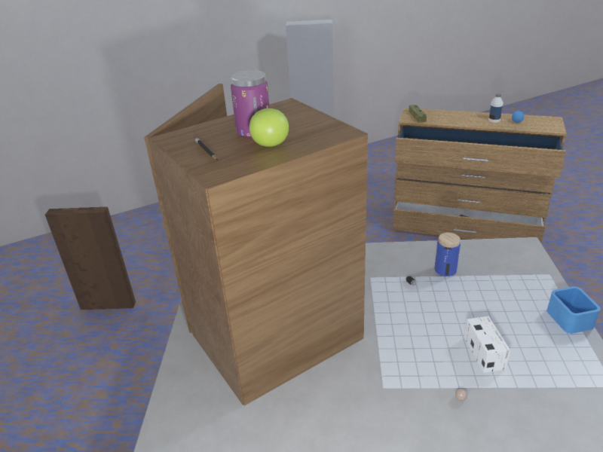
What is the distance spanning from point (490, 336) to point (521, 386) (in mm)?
136

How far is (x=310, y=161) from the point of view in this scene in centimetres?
106.7

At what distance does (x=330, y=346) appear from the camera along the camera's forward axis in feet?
4.554

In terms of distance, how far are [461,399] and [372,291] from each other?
45.6 cm

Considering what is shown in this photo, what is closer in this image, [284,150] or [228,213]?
[228,213]

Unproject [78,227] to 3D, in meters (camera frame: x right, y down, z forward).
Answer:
(-1.088, 0.009, 2.558)

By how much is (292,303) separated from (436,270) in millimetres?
637

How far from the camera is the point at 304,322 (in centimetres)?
128.2

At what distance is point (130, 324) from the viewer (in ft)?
8.995

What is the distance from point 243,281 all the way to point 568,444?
0.806 metres

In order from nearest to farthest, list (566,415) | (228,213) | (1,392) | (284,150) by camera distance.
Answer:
(228,213) → (284,150) → (566,415) → (1,392)

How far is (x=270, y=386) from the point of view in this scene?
4.315 ft

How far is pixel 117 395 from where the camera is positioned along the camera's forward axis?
7.725 feet

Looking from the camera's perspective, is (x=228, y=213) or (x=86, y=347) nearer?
(x=228, y=213)

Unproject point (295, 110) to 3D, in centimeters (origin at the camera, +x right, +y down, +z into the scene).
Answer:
(-1.4, -28.0, 126.8)

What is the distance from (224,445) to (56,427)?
1.390 m

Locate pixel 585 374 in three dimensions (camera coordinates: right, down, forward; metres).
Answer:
(0.713, 0.374, 1.316)

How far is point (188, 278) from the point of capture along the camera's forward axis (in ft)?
4.308

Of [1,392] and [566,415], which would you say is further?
[1,392]

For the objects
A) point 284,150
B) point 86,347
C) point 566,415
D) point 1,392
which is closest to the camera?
point 284,150

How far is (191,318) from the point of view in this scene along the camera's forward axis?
143.8 centimetres

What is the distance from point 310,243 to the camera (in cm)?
117.2

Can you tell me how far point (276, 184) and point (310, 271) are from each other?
26.2 cm
